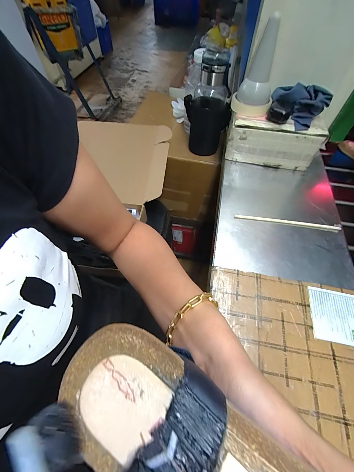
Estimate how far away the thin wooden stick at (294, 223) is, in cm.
40.7
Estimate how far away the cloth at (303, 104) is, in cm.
44.3
